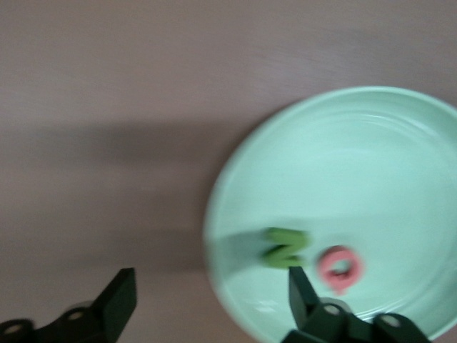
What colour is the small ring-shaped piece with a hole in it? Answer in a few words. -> Pinkish red
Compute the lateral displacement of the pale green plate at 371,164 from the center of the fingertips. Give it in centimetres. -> 11.0 centimeters right
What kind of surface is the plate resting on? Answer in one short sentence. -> It is resting on a smooth, brownish tabletop or similar flat surface.
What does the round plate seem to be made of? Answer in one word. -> Plastic
